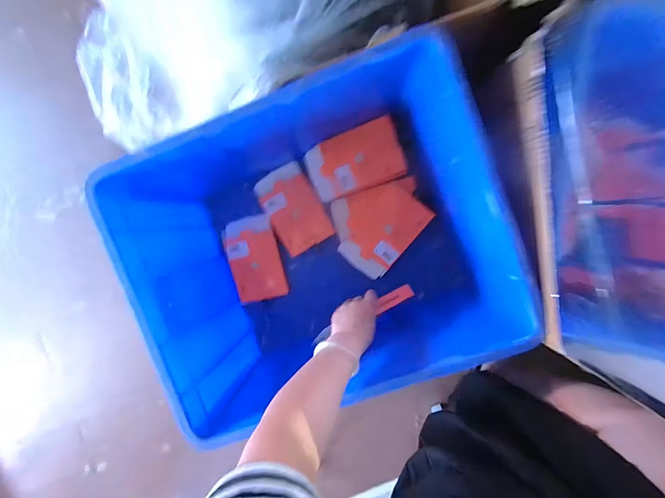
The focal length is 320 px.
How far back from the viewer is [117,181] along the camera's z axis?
1.802 feet

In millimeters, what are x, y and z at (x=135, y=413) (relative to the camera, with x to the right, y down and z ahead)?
(-598, 499, 978)

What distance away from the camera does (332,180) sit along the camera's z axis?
766 millimetres

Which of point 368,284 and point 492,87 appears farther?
point 368,284

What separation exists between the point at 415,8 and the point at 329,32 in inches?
6.60

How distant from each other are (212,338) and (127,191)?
332 mm

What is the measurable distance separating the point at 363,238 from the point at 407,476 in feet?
1.559

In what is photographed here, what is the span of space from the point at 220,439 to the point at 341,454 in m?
0.434

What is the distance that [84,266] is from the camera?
107.5 centimetres

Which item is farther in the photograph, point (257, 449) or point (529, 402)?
point (529, 402)

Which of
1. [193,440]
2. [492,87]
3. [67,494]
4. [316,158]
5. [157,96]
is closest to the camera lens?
[157,96]

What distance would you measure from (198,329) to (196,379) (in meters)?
0.099

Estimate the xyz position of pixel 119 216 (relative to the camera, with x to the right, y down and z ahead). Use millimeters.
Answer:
(-361, -55, 546)

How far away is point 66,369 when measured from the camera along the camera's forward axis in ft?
3.492

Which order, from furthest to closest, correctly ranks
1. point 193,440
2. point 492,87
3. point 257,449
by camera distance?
point 492,87 → point 193,440 → point 257,449

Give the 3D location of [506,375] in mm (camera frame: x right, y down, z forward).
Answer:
(377, 273, 698)

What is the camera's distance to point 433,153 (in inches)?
24.36

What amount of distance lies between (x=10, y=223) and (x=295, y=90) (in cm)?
96.2

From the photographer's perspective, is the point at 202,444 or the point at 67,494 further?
the point at 67,494

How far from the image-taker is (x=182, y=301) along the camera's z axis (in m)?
0.631

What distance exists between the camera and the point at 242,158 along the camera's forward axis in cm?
77.9

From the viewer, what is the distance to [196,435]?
1.739 feet

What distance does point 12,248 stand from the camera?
0.921m
